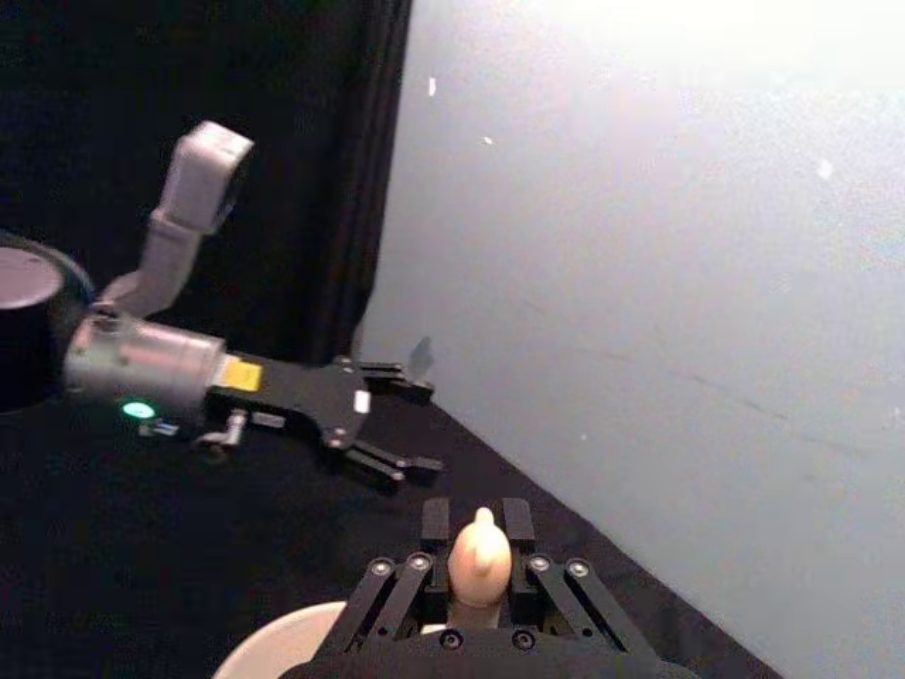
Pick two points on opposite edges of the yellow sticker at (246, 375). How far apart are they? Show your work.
True size ≈ 2.2 cm
Endpoints: (224, 371), (260, 378)
Size in the image = sqrt((260 - 224)^2 + (378 - 371)^2) = 37 px
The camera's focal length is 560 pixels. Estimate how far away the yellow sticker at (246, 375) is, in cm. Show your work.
Distance from the camera = focal length * true size / size in the image = 560 * 2.2 / 37 = 33.3 cm
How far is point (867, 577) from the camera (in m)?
0.368
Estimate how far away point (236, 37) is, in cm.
83.1
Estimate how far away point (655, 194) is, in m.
0.525
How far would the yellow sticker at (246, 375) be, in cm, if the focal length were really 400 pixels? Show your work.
Distance from the camera = focal length * true size / size in the image = 400 * 2.2 / 37 = 23.8 cm
